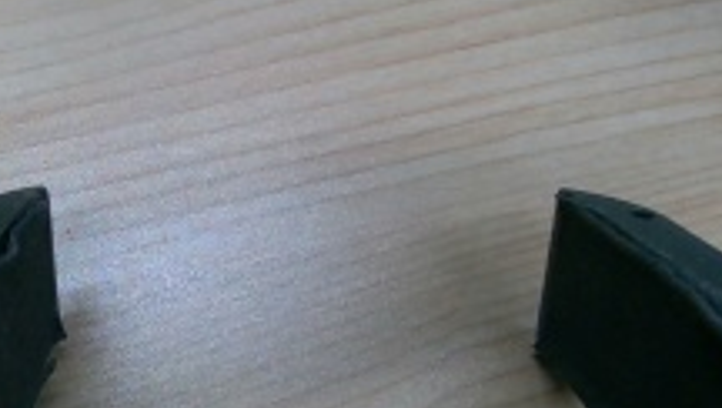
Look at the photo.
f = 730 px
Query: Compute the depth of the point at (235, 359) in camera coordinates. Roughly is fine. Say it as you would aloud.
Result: Ten centimetres
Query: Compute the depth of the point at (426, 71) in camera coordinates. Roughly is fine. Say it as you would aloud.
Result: Thirteen centimetres
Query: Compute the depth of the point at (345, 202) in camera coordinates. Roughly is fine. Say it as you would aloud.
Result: Twelve centimetres
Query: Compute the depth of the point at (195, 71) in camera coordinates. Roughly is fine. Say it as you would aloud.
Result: Thirteen centimetres
